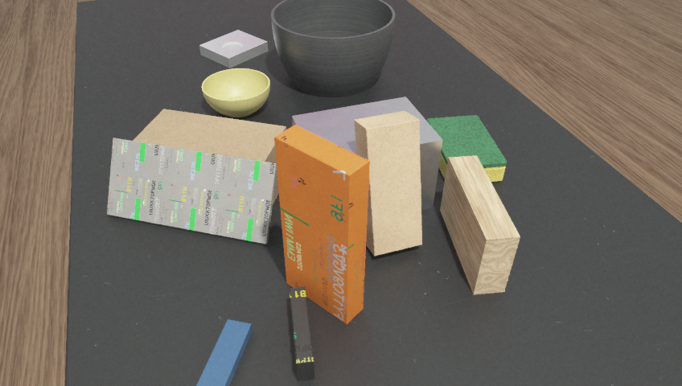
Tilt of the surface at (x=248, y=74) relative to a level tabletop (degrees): 82
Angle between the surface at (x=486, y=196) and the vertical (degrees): 90
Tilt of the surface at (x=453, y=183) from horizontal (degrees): 90
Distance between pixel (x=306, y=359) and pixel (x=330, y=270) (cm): 7
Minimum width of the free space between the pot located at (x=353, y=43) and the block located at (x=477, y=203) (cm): 22
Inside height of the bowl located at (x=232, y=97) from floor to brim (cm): 3
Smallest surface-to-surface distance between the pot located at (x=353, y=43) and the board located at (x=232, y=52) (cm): 6
